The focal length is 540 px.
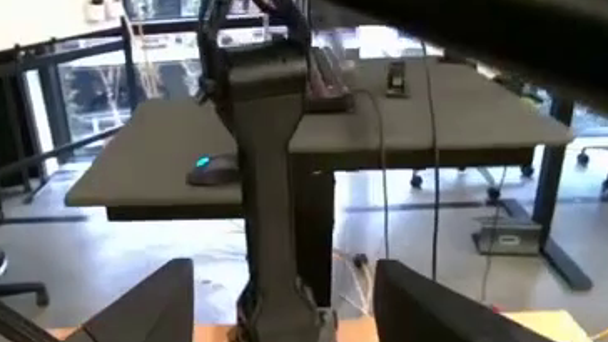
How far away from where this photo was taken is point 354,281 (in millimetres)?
2193

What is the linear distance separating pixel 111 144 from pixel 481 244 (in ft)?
6.07

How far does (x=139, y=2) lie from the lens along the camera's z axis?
9.813 ft

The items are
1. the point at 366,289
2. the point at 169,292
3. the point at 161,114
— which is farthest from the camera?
the point at 366,289

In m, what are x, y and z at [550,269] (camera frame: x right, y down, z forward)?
(0.985, 0.402, 2.306)

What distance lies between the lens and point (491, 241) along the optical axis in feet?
7.99

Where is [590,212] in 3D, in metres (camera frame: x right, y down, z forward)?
(1.359, 0.204, 2.765)

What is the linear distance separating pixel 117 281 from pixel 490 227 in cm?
162.4

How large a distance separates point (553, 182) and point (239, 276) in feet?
4.58

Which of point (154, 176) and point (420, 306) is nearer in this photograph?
point (420, 306)

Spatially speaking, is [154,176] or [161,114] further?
[161,114]

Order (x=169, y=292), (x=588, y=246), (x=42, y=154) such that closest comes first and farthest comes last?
(x=169, y=292) → (x=588, y=246) → (x=42, y=154)

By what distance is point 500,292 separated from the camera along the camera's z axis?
2.16 meters

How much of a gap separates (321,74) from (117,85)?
7.701 ft

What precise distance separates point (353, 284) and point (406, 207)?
75.8 centimetres

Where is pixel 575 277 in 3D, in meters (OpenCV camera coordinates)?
(1.036, 0.416, 2.209)

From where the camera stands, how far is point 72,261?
2329mm

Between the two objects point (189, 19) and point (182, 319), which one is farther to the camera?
point (189, 19)

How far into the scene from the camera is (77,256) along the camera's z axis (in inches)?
92.94

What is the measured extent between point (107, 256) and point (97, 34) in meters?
1.22

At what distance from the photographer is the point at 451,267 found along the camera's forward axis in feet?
7.59

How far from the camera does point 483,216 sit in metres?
2.71

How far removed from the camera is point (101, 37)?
9.229ft
